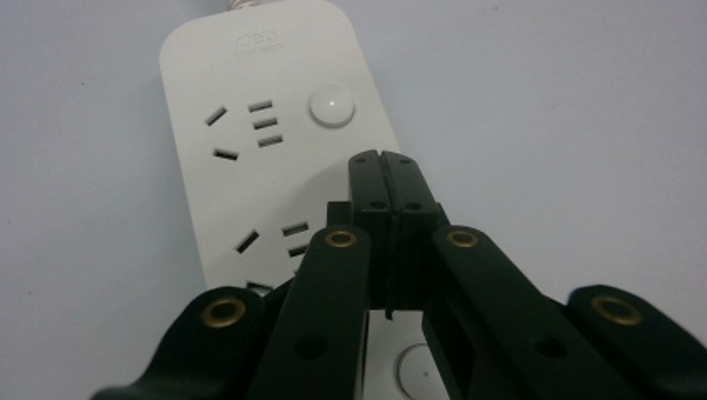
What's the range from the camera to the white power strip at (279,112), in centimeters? The white power strip at (279,112) lies at roughly 12 cm from the camera.
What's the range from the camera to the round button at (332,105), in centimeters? The round button at (332,105) lies at roughly 12 cm from the camera.
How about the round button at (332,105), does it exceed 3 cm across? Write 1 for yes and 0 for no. 0
